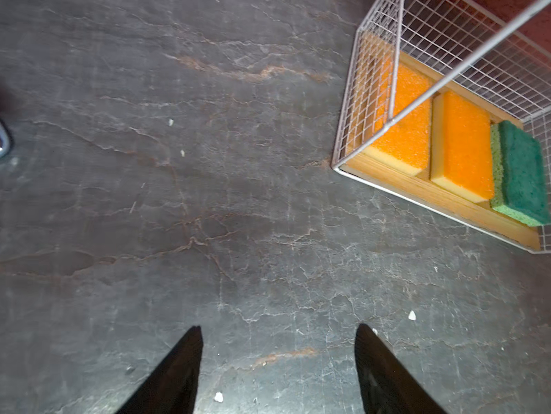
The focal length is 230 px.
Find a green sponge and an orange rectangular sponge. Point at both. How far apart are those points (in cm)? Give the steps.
Green sponge: pixel (518, 200), depth ≈ 27.5 cm
Orange rectangular sponge: pixel (461, 170), depth ≈ 25.9 cm
Gap across the image ≈ 8.7 cm
Depth gap = 27.5 - 25.9 = 1.6 cm
Total distance = √(gap across the image² + depth gap²) = √(8.7² + 1.6²) = 8.8 cm
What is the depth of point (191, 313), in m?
0.177
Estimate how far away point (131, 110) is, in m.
0.201
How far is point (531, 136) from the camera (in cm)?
32.1
